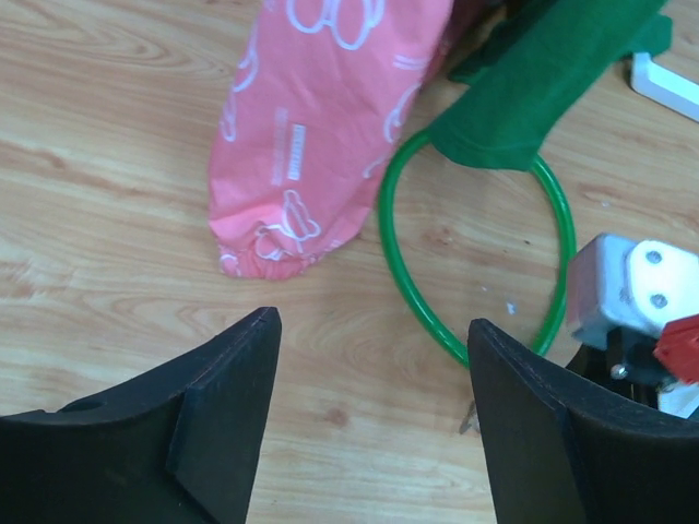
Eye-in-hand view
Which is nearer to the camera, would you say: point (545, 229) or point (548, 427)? point (548, 427)
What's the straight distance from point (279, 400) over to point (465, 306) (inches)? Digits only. 6.6
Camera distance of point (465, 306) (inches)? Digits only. 15.2
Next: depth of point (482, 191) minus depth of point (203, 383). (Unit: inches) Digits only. 13.1
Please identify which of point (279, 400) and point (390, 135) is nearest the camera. point (390, 135)
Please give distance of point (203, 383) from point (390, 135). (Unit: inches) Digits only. 6.5
